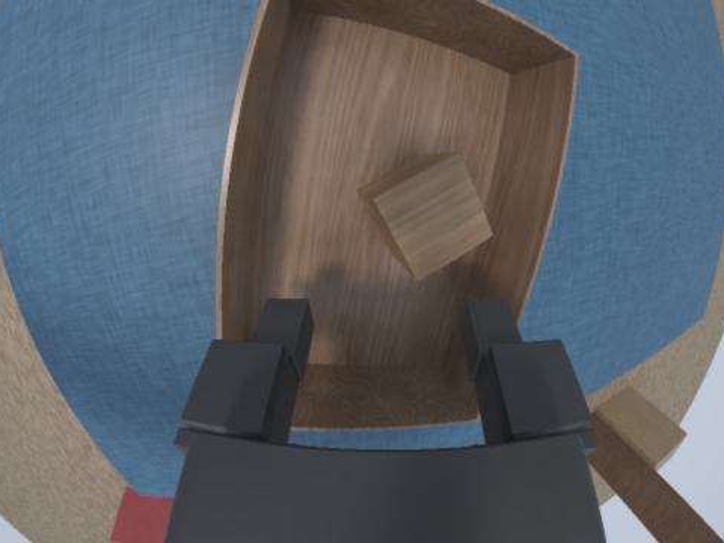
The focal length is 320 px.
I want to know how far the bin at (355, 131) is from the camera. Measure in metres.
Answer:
Its depth is about 0.146 m.
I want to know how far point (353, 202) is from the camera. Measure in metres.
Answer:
Its depth is about 0.157 m.
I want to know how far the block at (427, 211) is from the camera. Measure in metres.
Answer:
Its depth is about 0.124 m.
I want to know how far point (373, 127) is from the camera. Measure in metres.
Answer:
Its depth is about 0.146 m.
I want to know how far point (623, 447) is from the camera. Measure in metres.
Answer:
Its depth is about 1.175 m.
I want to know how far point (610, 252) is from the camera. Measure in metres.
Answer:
Its depth is about 0.208 m.
